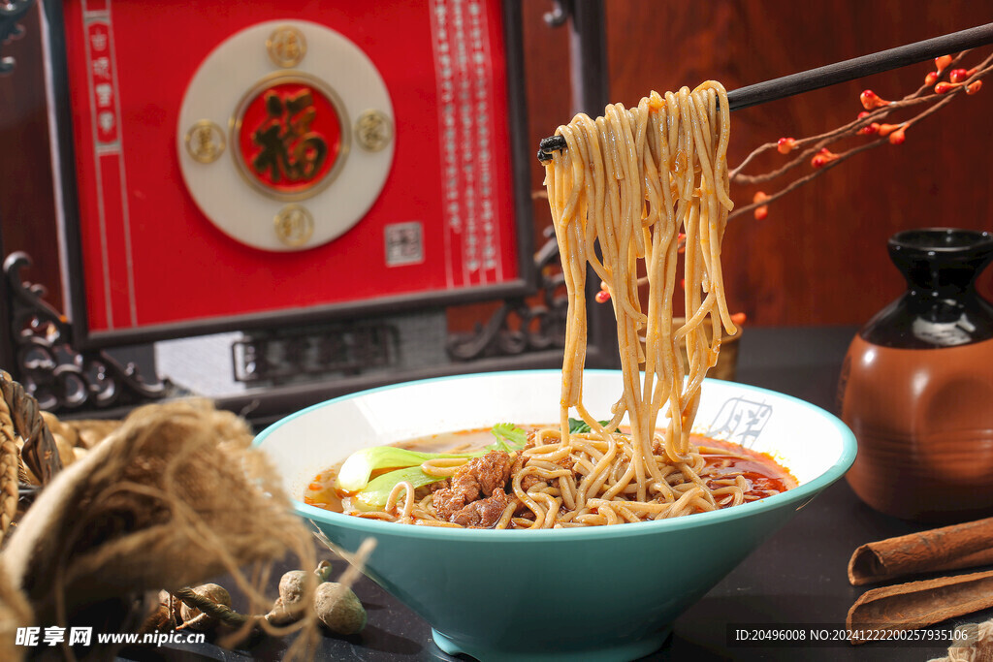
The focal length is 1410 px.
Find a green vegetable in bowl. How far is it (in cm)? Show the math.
Position in the image: (408, 466)
Endpoints: (336, 487), (526, 432)
Apparent size = √((526 − 336)² + (487 − 432)²) = 198 px
True size ≈ 7.8 cm
Depth = focal length × true size ÷ apparent size = 1410 × 7.8 ÷ 198 = 55.5 cm
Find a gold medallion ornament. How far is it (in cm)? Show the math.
Position in the image: (286, 135)
Endpoints: (272, 248), (298, 22)
Apparent size = √((298 − 272)² + (248 − 22)²) = 227 px
True size ≈ 13.2 cm
Depth = focal length × true size ÷ apparent size = 1410 × 13.2 ÷ 227 = 82.0 cm
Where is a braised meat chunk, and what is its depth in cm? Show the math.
Position in the image: (473, 489)
Endpoints: (447, 520), (509, 457)
Apparent size = √((509 − 447)² + (520 − 457)²) = 88 px
True size ≈ 3.3 cm
Depth = focal length × true size ÷ apparent size = 1410 × 3.3 ÷ 88 = 52.9 cm
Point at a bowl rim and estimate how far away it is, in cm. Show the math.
Position in the image: (574, 532)
Endpoints: (291, 497), (852, 462)
Apparent size = √((852 − 291)² + (497 − 462)²) = 562 px
True size ≈ 18.4 cm
Depth = focal length × true size ÷ apparent size = 1410 × 18.4 ÷ 562 = 46.2 cm
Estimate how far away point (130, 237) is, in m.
0.79
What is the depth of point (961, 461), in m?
0.60
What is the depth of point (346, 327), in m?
0.86
